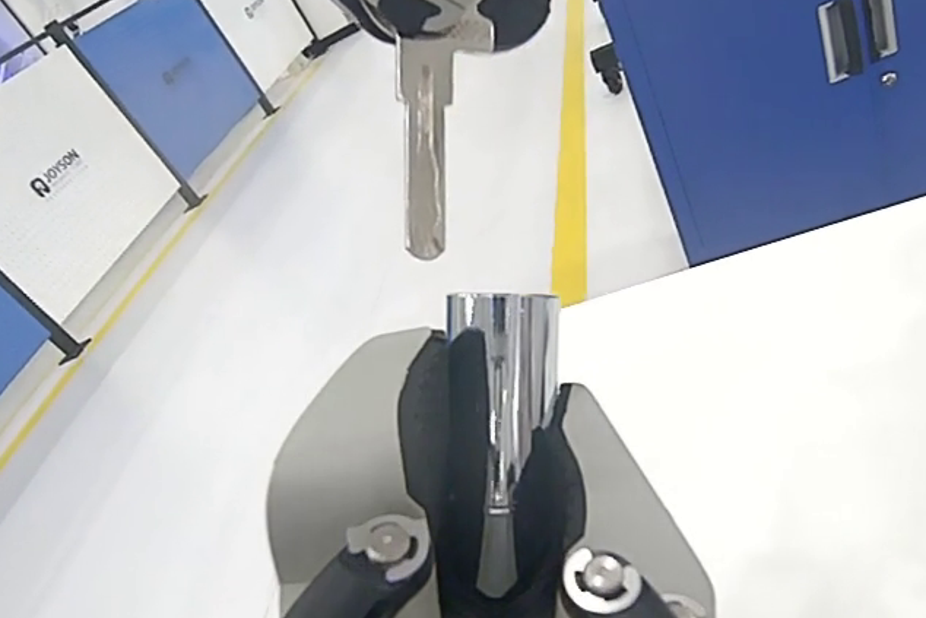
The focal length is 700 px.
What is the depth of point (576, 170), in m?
2.266
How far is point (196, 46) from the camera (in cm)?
451.7
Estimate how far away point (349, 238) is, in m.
2.742
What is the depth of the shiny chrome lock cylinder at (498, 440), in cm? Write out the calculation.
True size ≈ 4.8 cm
Endpoints: (494, 595), (503, 293)
Apparent size = sqrt((503 - 494)^2 + (595 - 293)^2) = 302 px
Distance = focal length * true size / apparent size = 700 * 4.8 / 302 = 11.1 cm
